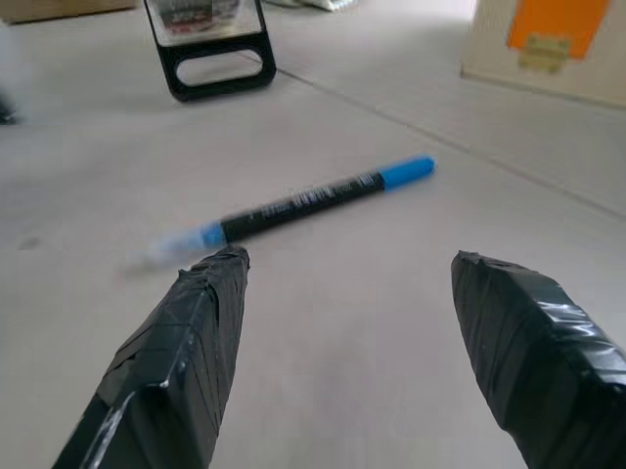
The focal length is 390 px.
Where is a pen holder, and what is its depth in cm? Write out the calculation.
Pixel: (192, 29)
Edge pixels: (158, 52), (266, 31)
Size in the image = √((266 − 158)² + (52 − 31)²) = 110 px
Physical size ≈ 7.4 cm
Distance from the camera = focal length × physical size / size in the image = 390 × 7.4 / 110 = 26.2 cm
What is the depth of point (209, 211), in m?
0.187
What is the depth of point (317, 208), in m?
0.183
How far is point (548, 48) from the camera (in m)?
0.247
